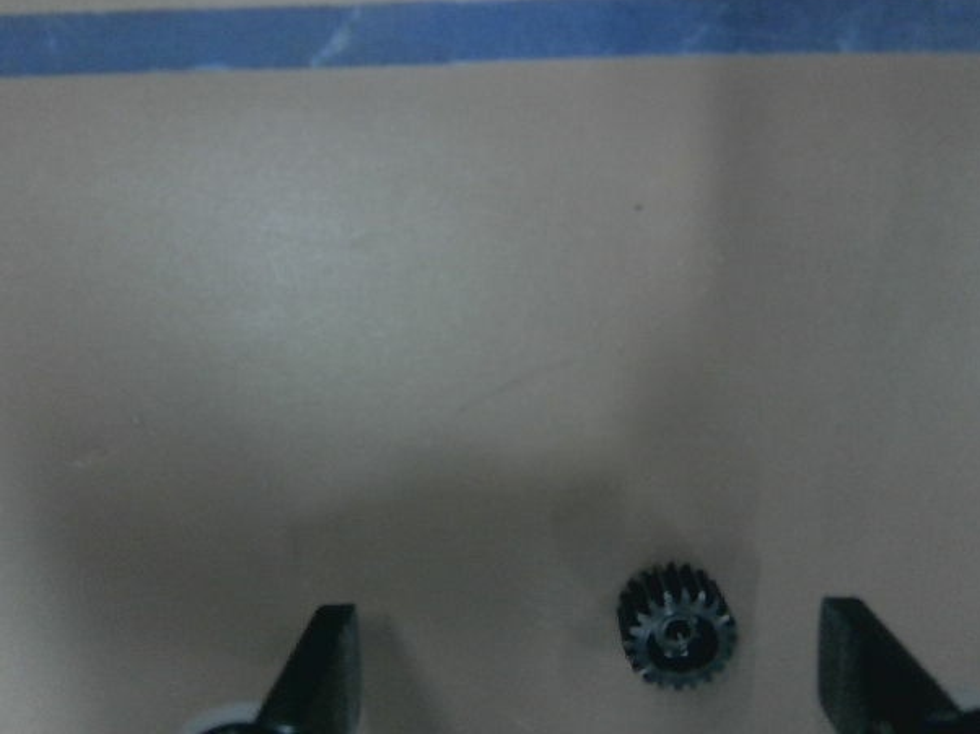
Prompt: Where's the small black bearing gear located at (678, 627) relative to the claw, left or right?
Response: Confirmed: right.

